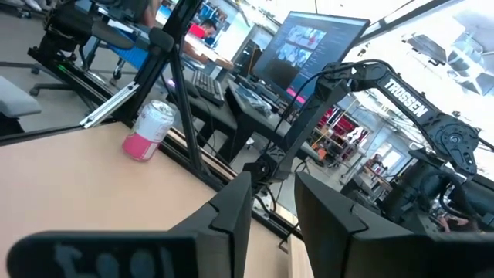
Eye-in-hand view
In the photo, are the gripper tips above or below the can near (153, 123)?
below
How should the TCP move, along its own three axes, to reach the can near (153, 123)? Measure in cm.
20.3 cm left, 8.8 cm down and 37.8 cm forward
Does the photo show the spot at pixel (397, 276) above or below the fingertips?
below
